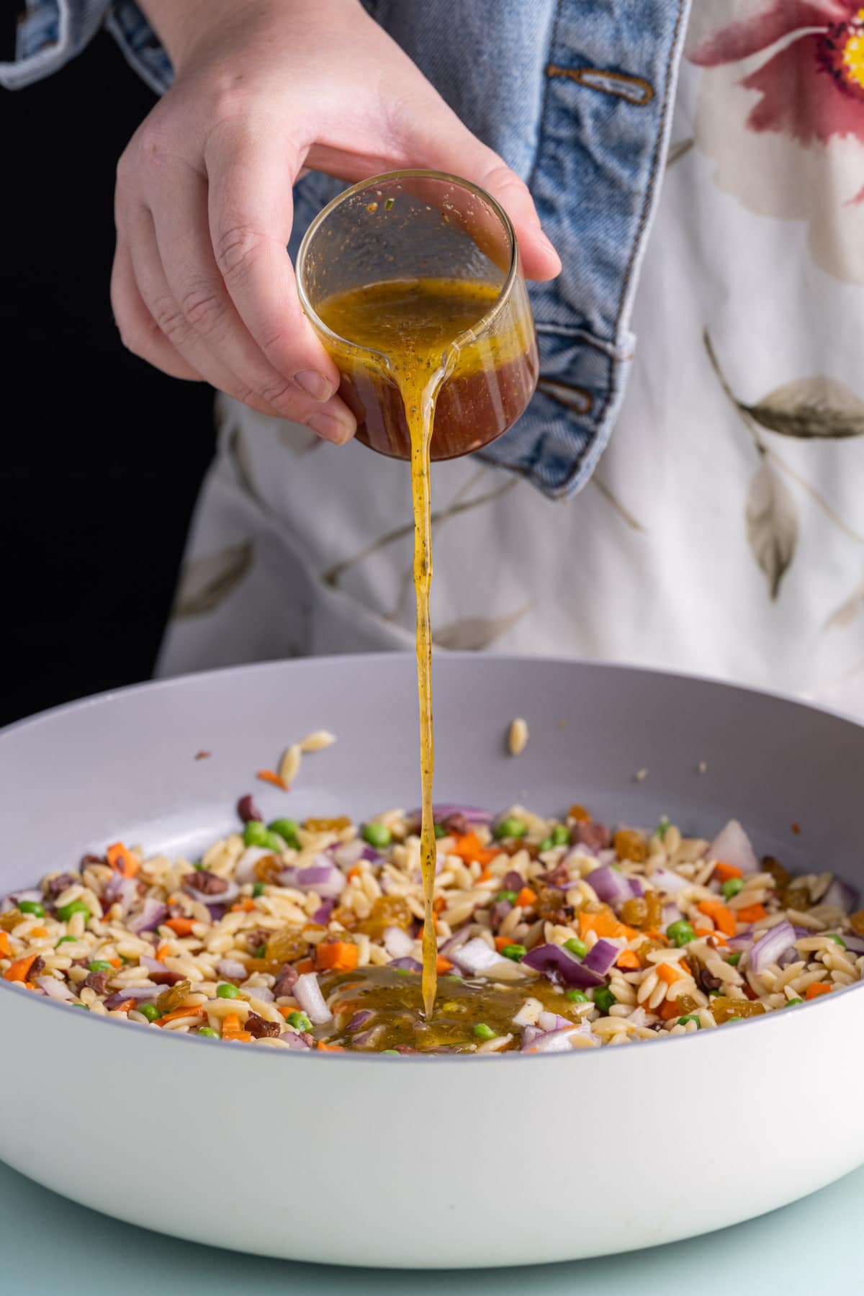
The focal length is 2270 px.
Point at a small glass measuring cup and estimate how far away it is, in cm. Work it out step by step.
Location: (424, 255)
Edges: (380, 175), (478, 447)
Apparent size = sqrt((478 - 380)^2 + (447 - 175)^2) = 289 px
Real size ≈ 7.2 cm
Depth = focal length * real size / apparent size = 2270 * 7.2 / 289 = 56.6 cm
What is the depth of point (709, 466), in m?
0.736
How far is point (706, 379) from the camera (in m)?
0.725
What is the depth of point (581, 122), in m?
0.672
